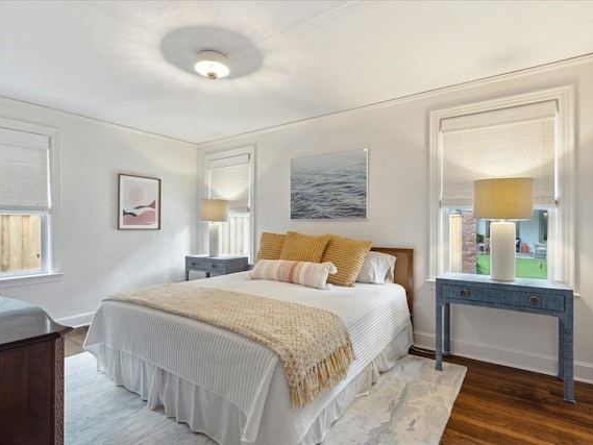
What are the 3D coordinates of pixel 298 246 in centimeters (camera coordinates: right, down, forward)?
(2, 25, 336)

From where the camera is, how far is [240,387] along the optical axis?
1614mm

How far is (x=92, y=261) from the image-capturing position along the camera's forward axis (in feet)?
12.8

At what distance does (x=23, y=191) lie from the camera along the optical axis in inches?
134

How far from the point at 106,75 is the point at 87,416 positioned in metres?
2.56

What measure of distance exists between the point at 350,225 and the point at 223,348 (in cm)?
224

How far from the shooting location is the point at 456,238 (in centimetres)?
310

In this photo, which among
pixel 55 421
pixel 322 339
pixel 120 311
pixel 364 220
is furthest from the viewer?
pixel 364 220

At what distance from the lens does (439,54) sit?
243cm

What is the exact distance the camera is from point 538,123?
266 centimetres

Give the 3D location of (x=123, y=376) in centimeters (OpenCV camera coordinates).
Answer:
(-125, 111, 237)

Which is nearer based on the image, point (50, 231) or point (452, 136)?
point (452, 136)

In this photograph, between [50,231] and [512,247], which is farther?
[50,231]

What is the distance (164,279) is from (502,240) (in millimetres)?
4169

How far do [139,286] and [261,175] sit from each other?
2201 mm

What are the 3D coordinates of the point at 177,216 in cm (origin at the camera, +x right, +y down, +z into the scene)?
(-176, -9, 487)

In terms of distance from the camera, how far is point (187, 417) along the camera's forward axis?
76.8 inches

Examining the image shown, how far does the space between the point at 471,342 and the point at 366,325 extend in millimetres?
1319

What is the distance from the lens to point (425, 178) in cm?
316

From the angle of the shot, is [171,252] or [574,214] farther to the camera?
[171,252]

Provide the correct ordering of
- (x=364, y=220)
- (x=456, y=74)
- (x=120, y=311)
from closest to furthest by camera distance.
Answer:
(x=120, y=311), (x=456, y=74), (x=364, y=220)

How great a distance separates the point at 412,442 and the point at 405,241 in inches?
73.1

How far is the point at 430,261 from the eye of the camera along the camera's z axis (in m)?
3.10
